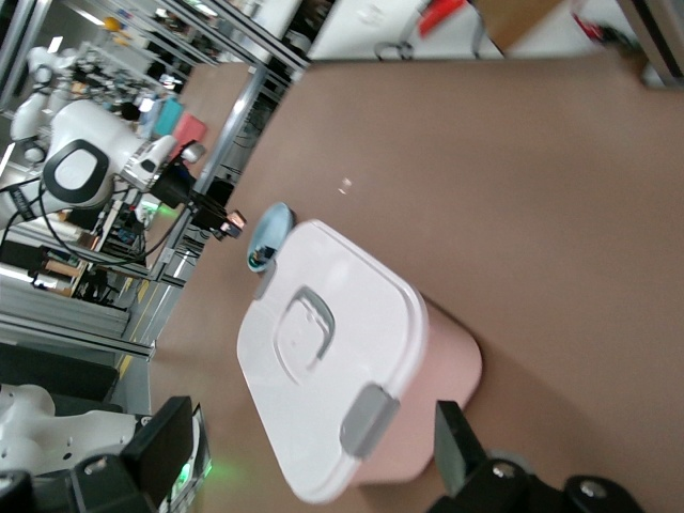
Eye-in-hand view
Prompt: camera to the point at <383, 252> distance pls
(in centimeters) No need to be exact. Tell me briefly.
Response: Its depth is about 69 cm.

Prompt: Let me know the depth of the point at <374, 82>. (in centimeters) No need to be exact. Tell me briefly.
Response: 93 cm from the camera.

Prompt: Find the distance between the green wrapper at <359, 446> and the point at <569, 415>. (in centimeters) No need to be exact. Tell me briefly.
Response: This image doesn't seem to have a green wrapper in it.

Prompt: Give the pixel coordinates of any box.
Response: <342, 374>

